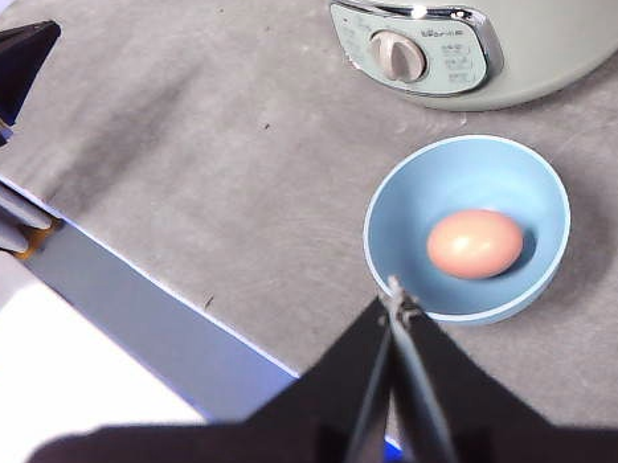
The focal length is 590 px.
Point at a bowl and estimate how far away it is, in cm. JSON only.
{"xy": [396, 188], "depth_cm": 38.1}
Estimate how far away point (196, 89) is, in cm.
56.5
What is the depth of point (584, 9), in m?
0.362
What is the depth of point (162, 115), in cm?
56.0
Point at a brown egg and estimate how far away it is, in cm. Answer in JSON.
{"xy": [475, 245], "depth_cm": 34.6}
